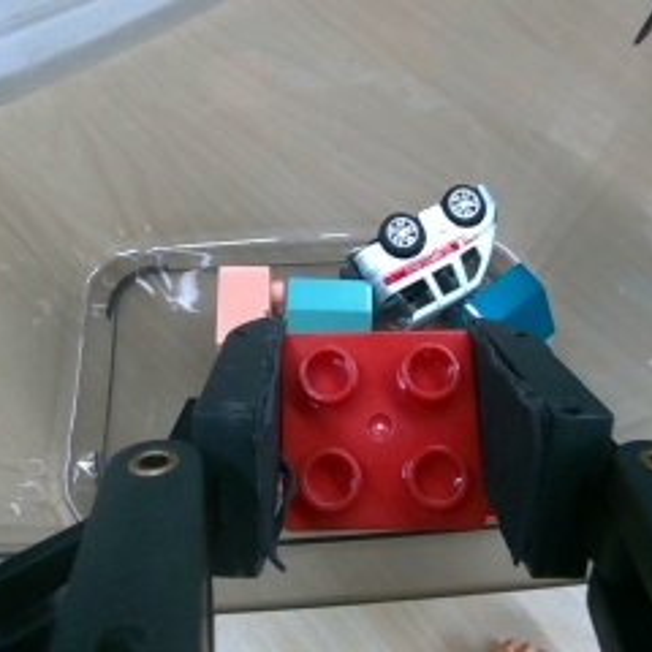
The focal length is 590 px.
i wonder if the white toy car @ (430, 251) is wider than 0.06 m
No
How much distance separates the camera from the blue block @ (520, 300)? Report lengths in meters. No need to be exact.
0.22 m
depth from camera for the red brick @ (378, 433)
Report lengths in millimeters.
94 mm
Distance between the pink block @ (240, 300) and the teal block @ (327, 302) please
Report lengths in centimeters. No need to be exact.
3 cm
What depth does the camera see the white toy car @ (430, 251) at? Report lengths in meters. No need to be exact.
0.22 m
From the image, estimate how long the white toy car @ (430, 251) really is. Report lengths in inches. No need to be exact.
2 in
